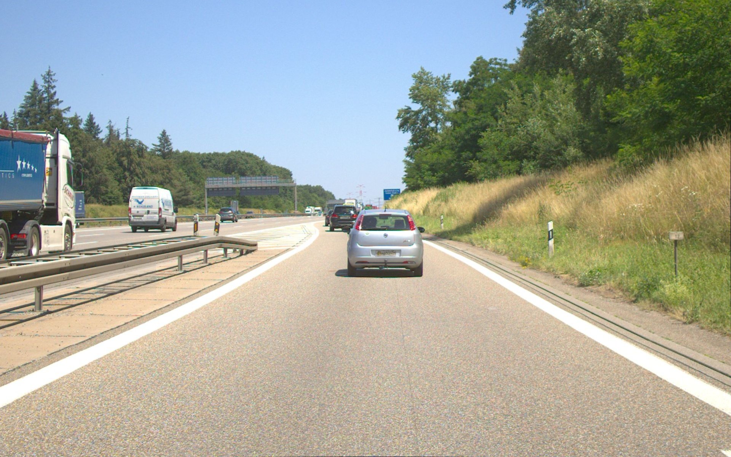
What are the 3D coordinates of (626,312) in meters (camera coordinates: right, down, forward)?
(3.82, 1.27, 18.94)

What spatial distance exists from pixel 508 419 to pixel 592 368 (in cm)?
322

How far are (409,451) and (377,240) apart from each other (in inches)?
744

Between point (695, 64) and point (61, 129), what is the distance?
1817 centimetres

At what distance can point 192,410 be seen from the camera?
9649 mm

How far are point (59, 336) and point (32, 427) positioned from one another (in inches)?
239

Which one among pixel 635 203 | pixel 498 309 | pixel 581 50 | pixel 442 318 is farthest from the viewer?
pixel 581 50

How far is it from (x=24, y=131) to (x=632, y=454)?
27108 millimetres

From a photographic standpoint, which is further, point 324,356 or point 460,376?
point 324,356

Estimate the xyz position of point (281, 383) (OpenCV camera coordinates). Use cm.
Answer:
(-69, 134, 1102)

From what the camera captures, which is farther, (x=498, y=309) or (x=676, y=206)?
(x=676, y=206)

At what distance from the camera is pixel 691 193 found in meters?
29.4

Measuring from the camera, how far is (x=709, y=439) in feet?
28.2

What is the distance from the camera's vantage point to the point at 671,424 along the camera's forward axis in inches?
359

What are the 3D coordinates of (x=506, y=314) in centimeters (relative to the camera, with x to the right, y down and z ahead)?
(204, 128, 1846)

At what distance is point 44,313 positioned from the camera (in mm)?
17883

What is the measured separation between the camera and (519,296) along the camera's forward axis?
866 inches

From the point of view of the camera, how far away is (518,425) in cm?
895

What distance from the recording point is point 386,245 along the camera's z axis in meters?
27.0

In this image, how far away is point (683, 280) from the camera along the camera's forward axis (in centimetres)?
1953

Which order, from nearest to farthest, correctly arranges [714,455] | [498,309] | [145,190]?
1. [714,455]
2. [498,309]
3. [145,190]

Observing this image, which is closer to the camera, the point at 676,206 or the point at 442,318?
the point at 442,318

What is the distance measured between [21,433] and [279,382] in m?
2.92
